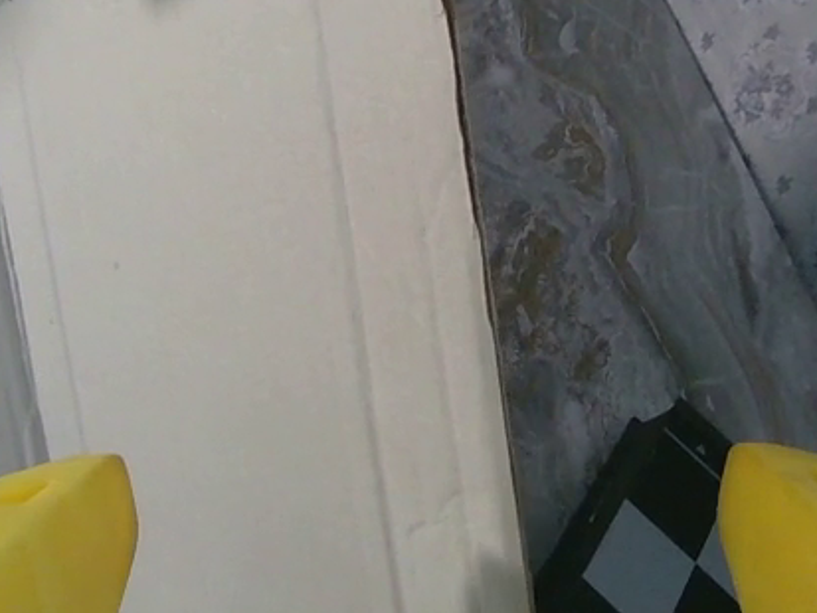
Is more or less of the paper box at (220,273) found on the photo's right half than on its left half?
Less

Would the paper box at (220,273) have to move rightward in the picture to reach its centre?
Yes

